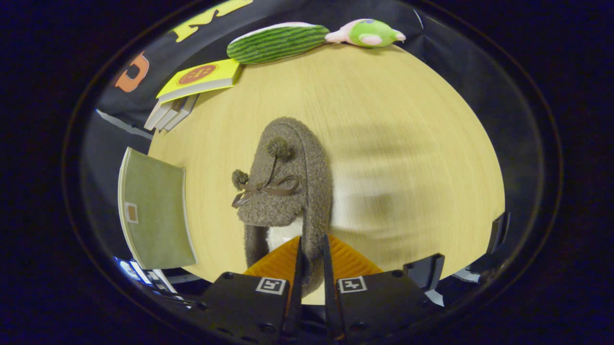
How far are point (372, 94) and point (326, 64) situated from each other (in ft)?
0.502

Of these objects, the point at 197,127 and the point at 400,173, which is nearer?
the point at 400,173

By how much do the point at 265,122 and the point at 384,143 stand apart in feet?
0.681

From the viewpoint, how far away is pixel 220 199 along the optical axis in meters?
0.262

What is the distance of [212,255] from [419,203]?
396 mm

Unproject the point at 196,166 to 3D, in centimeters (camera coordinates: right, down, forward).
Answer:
(-27.9, -3.4, 30.2)

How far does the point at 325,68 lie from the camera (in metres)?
0.251

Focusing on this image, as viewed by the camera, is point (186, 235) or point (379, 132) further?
point (186, 235)

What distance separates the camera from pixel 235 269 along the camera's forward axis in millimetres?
231

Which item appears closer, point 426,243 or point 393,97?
point 426,243

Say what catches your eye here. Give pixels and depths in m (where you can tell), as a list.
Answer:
- brown fleecy shoe [288, 187]
- green striped plush [276, 43]
- wooden table [393, 120]: 0.192 m

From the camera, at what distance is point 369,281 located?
2.53 inches

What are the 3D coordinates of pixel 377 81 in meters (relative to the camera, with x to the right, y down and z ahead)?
(0.112, -0.194, 0.206)

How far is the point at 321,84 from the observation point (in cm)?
24.5

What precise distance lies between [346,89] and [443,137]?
0.183 m

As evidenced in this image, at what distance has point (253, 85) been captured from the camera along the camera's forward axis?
29.9cm

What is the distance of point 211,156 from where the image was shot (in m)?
0.290

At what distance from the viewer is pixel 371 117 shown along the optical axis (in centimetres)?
20.4
